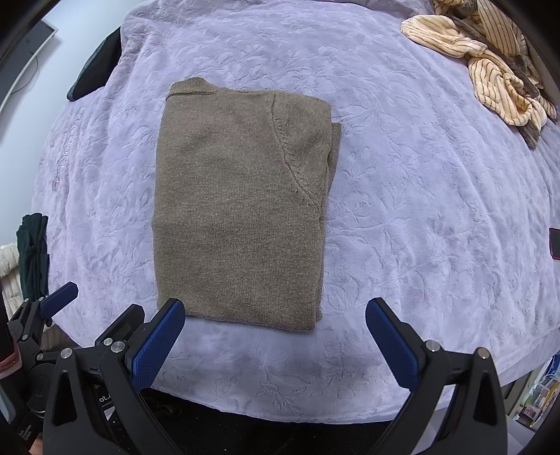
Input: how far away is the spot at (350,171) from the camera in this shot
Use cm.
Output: 22.1 centimeters
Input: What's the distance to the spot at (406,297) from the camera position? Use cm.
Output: 19.5 centimeters
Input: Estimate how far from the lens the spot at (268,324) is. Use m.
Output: 0.194 meters
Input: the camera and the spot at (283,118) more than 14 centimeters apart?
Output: yes
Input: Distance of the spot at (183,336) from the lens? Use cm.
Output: 22.3 centimeters
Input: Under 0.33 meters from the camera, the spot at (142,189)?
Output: yes
